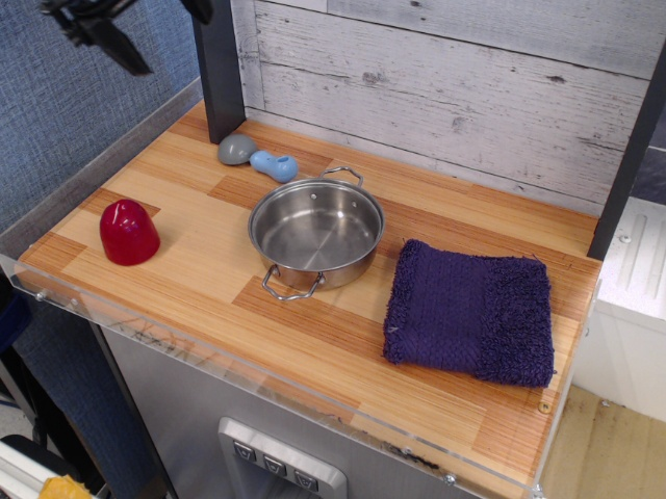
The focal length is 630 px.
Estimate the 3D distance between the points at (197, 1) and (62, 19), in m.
0.083
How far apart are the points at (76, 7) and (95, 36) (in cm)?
1.8
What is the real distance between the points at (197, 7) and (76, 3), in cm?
7.9
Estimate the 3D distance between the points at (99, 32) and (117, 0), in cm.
2.2
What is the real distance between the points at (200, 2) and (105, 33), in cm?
6.4
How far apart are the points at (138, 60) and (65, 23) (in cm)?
4.6
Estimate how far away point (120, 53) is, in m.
0.373
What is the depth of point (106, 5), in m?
0.359
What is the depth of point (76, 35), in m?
0.359
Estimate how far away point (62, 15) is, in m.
0.349
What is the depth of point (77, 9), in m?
0.352
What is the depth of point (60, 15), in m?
0.348
